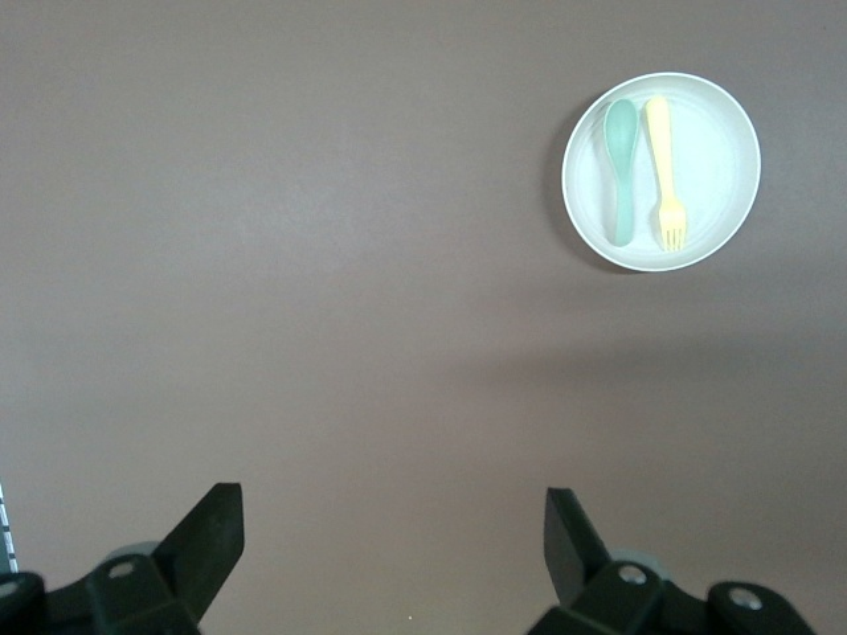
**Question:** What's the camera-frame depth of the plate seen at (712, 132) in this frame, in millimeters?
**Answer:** 537 millimeters or so.

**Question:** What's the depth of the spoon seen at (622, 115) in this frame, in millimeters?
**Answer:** 528 millimeters or so.

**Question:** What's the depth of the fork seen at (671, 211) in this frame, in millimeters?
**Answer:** 543 millimeters or so.

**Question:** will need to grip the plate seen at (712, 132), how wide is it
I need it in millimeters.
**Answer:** roughly 203 millimeters

